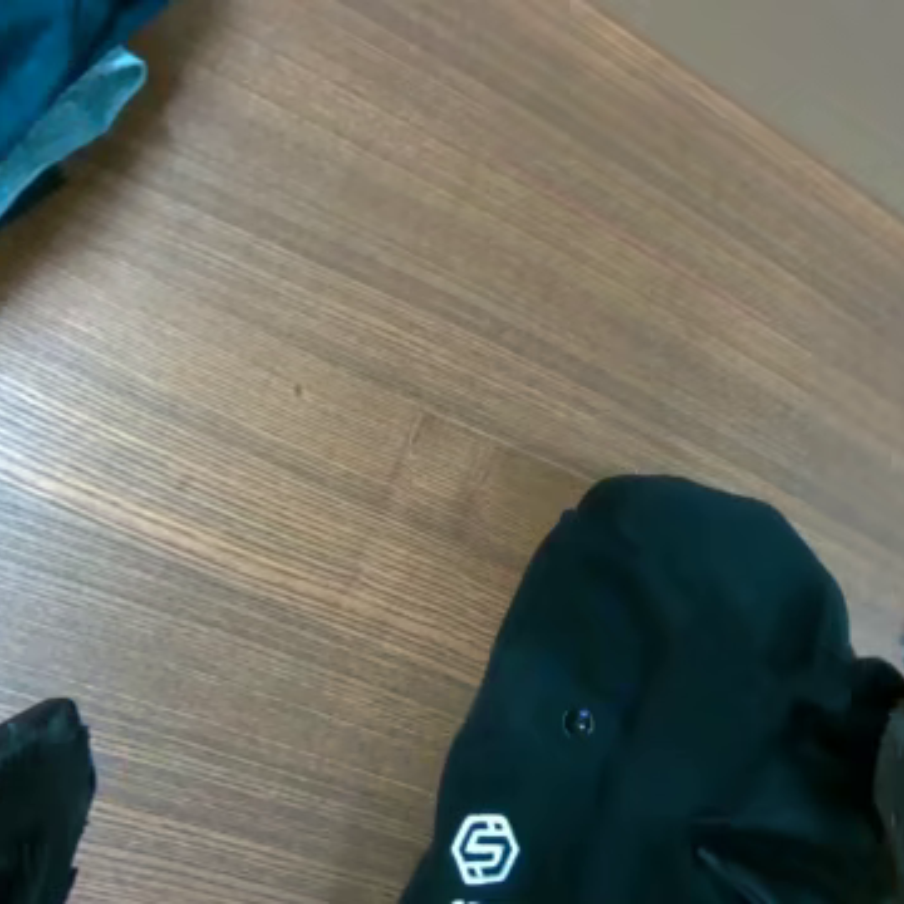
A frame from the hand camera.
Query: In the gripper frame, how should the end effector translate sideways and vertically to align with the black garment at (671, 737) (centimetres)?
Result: Shift 6.5 cm to the right and 14.6 cm down.
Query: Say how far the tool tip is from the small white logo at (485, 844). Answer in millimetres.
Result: Approximately 201 mm.
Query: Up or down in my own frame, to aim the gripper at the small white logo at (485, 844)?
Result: It's down in the gripper's frame.
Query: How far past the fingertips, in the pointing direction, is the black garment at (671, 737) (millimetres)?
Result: About 145 mm, forward only.
